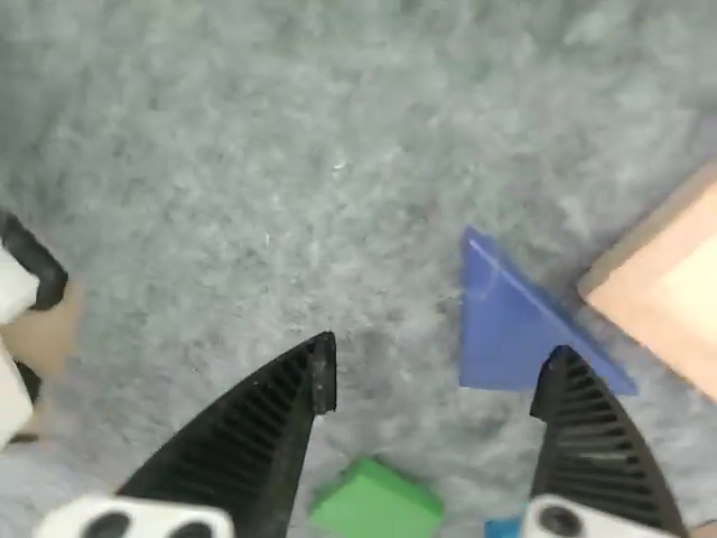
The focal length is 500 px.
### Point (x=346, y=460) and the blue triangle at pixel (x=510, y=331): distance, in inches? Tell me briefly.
They're about 3.1 inches apart.

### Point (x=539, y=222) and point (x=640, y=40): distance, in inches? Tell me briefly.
They're about 1.7 inches apart.

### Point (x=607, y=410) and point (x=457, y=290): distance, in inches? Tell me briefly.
They're about 2.1 inches apart.

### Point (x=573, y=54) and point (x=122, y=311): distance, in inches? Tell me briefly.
They're about 5.6 inches apart.

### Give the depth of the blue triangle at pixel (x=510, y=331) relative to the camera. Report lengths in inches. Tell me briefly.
The camera is 5.5 inches from the blue triangle at pixel (x=510, y=331).

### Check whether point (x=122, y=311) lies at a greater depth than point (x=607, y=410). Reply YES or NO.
YES

